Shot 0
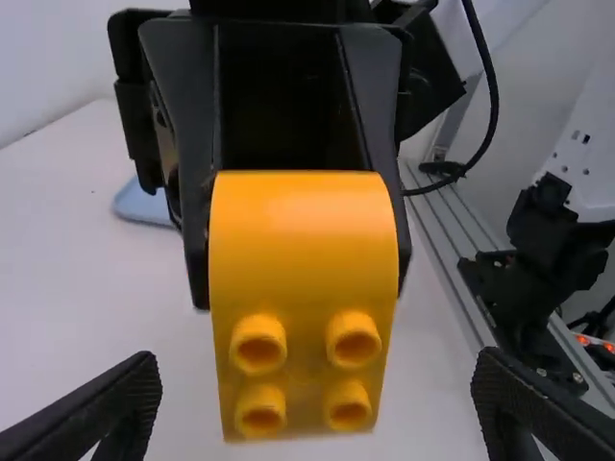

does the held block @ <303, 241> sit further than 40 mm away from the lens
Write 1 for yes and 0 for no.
1
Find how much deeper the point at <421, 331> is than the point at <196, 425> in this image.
around 156 mm
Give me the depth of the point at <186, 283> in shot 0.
around 421 mm
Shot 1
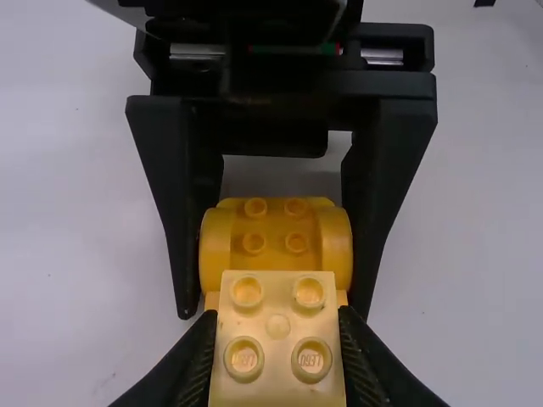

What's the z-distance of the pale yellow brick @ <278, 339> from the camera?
around 88 mm
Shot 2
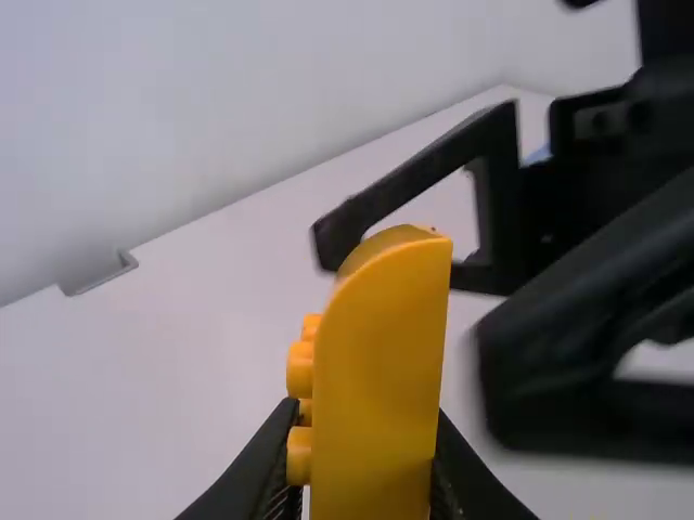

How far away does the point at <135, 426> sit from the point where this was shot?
around 278 mm
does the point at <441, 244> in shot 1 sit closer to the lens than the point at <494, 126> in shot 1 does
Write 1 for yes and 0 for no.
1
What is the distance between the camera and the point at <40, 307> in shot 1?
around 135 mm
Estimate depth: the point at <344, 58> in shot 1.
around 104 mm
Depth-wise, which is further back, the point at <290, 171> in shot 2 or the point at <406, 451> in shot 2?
the point at <290, 171> in shot 2
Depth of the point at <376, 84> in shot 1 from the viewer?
around 103 mm
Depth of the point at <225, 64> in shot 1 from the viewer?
around 104 mm
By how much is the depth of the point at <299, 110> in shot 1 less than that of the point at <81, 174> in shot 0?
442 mm
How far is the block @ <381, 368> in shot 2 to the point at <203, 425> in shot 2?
around 257 mm
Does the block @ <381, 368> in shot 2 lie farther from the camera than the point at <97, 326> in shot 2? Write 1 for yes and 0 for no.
0
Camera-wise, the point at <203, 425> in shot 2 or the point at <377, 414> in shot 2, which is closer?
the point at <377, 414> in shot 2
